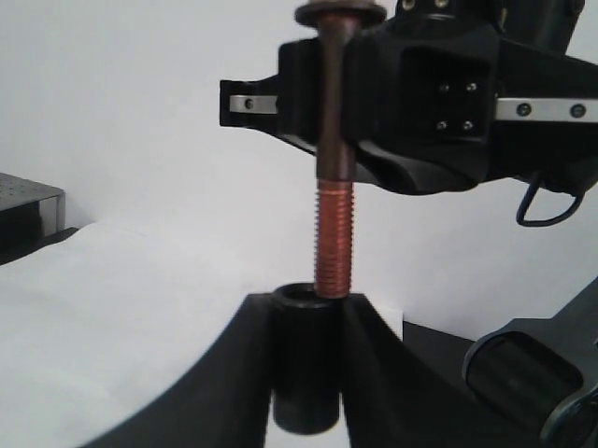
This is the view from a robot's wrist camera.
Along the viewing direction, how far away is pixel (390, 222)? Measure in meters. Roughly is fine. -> Somewhere near 0.71 m.
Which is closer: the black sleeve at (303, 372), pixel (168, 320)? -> Pretty sure it's the black sleeve at (303, 372).
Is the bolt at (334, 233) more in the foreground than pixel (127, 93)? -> yes
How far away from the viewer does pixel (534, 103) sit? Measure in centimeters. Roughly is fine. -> Somewhere near 14 cm.
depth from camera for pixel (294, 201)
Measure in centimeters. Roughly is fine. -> 74 cm.
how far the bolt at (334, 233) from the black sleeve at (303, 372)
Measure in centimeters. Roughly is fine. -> Somewhere around 3 cm.
